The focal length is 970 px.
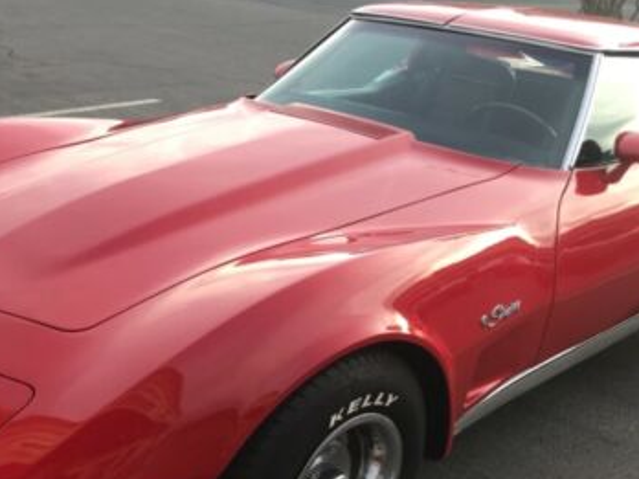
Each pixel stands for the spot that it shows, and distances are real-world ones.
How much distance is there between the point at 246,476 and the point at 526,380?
1.29m

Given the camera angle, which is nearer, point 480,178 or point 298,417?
point 298,417

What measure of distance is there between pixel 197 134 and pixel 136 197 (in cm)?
67

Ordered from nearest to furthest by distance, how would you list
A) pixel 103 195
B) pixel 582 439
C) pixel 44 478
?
pixel 44 478, pixel 103 195, pixel 582 439

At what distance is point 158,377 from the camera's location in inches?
78.9

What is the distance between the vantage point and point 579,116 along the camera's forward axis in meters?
3.45

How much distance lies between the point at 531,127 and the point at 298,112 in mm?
823

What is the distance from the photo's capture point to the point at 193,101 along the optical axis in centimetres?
840

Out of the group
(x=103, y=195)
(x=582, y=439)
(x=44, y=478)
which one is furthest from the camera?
(x=582, y=439)

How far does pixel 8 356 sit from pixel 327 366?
719 millimetres

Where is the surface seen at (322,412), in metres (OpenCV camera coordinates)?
(0.01, 0.39, 2.21)

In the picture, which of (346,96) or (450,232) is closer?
(450,232)

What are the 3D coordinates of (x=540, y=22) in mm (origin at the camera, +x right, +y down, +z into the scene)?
(821, -807, 3848)

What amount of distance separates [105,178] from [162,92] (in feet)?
19.3

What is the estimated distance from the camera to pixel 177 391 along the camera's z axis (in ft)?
6.57

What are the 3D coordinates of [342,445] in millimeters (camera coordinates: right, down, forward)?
(60, 530, 2500)

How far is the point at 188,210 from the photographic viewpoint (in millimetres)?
2656

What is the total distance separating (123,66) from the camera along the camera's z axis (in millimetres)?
9556

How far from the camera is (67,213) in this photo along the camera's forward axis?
2.62 meters

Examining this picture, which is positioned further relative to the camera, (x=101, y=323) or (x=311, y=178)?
(x=311, y=178)

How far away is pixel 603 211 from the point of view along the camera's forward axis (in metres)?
3.27

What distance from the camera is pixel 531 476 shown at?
3.36 metres

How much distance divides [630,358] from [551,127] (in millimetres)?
1440
